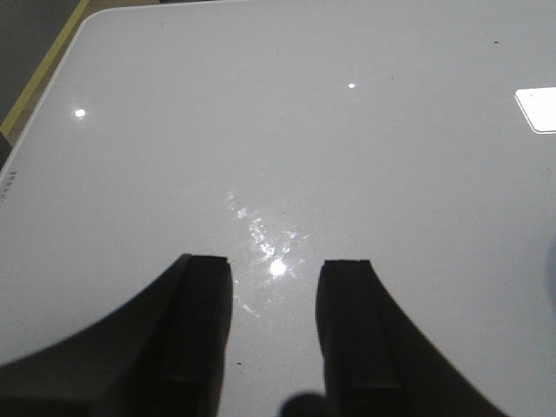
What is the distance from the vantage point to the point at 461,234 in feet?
1.30

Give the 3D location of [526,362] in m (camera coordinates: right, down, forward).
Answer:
(0.185, 0.130, 0.320)

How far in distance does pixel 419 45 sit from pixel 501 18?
0.15m

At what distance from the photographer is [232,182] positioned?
0.46 m

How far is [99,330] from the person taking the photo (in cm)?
7.9

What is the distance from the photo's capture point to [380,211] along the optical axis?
0.42m

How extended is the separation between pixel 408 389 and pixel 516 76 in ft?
1.91

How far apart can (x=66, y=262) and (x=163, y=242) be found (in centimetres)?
9.2

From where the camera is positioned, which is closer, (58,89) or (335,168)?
(335,168)

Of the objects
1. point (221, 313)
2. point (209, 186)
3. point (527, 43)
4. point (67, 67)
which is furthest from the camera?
point (67, 67)

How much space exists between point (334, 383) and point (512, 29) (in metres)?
0.68

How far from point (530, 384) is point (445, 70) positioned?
0.40 meters

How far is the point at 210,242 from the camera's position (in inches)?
16.21

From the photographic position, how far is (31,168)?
502 mm

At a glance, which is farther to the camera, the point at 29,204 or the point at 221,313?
the point at 29,204

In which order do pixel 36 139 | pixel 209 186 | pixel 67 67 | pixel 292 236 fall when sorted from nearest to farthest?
pixel 292 236
pixel 209 186
pixel 36 139
pixel 67 67

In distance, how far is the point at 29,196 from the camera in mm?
472

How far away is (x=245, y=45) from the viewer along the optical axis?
0.65 m

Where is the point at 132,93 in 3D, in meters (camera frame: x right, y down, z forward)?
(-0.200, -0.131, 0.585)

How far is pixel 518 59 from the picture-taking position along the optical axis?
1.875 feet

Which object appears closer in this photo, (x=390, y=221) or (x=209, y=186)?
(x=390, y=221)

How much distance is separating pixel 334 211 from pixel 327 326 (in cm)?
33.1

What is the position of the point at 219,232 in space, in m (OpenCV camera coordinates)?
(-0.058, 0.043, 0.419)
